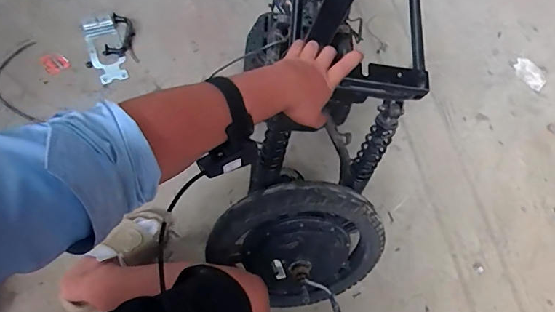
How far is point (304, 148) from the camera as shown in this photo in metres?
1.214

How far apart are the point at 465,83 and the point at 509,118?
0.179 metres

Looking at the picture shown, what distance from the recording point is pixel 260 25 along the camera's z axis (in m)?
1.141

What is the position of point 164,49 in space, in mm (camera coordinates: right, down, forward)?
(-361, -340, 1322)

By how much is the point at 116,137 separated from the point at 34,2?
112.1 centimetres

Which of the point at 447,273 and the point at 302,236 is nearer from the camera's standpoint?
the point at 302,236

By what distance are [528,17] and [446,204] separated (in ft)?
3.012

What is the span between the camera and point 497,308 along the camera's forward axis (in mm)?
1043

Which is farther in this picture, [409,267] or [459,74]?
[459,74]

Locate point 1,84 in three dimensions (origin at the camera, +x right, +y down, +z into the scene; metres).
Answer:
(-0.798, -0.209, 1.215)

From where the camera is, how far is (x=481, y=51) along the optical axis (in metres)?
1.447

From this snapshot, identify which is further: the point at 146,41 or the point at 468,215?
the point at 146,41

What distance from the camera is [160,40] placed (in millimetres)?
1307

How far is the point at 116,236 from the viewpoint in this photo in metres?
0.956

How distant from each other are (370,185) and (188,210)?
516 millimetres

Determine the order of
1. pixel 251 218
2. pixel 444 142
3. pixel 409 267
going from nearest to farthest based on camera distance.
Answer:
pixel 251 218 < pixel 409 267 < pixel 444 142

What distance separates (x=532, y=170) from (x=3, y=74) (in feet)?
5.190

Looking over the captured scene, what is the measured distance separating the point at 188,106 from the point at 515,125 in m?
1.245

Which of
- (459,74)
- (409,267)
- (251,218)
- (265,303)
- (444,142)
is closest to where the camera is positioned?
(265,303)

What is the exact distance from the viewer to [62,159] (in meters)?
0.297

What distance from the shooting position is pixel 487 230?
114.4 centimetres

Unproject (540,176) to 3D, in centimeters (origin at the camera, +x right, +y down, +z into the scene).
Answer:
(79.8, 6.2, 123.2)

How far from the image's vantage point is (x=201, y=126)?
41.3 cm
